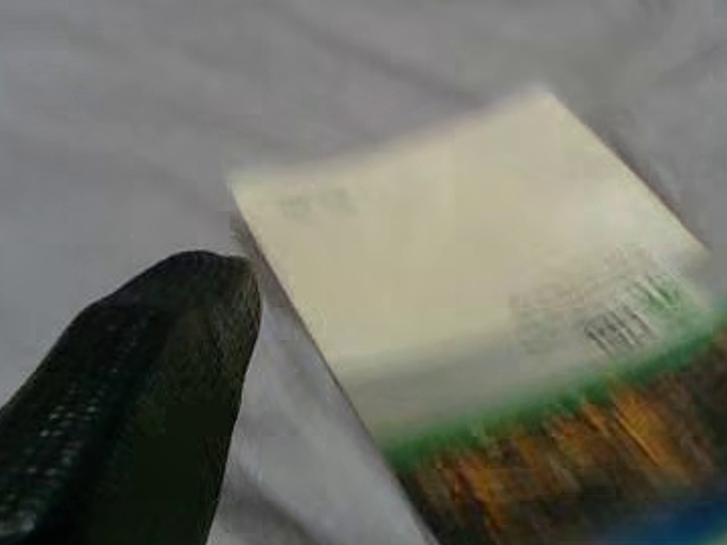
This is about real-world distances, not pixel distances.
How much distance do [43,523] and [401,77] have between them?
45.2cm

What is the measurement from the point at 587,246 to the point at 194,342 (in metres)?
0.33

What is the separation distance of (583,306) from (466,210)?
80 mm

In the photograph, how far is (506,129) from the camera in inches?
17.45

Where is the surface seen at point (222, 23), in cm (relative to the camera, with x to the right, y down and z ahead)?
(-9.0, -16.2, 53.1)

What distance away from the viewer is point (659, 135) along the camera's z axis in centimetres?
41.0

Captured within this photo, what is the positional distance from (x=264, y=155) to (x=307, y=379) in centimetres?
17.8

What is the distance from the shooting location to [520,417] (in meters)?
0.32

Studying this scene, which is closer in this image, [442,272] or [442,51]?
[442,272]

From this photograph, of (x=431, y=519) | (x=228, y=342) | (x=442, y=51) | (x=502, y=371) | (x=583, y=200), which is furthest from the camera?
(x=442, y=51)

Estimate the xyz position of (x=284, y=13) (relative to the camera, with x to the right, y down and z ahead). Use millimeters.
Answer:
(-51, -171, 535)

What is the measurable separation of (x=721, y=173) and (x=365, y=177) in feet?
0.60

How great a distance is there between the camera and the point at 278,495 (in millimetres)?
288

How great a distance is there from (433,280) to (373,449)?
0.10 metres

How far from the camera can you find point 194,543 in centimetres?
8.6

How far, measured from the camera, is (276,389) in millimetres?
308

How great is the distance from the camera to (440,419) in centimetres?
30.8

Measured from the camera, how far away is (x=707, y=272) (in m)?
0.37

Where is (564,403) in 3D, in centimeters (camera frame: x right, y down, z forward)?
(8.1, 5.2, 32.3)

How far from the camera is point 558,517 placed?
11.03 inches

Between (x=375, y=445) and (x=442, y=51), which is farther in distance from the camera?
(x=442, y=51)

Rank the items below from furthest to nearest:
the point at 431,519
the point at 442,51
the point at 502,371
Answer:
the point at 442,51
the point at 502,371
the point at 431,519

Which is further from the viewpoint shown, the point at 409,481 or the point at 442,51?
the point at 442,51
